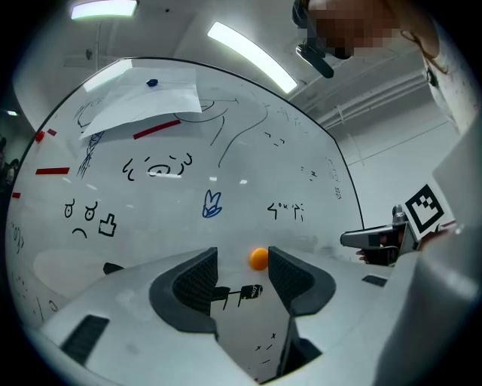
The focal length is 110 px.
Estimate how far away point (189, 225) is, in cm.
12.5
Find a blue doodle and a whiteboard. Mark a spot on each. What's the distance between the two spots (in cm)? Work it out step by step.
Blue doodle: pixel (212, 209), depth ~ 14.2 cm
Whiteboard: pixel (242, 176), depth ~ 17.9 cm
Offset across the image ~ 6.2 cm
Depth offset = 17.9 - 14.2 = 3.7 cm
Total distance = sqrt(offset across the image**2 + depth offset**2) = sqrt(6.2**2 + 3.7**2) = 7.2 cm
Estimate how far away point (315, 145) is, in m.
0.36
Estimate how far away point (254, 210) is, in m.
0.17
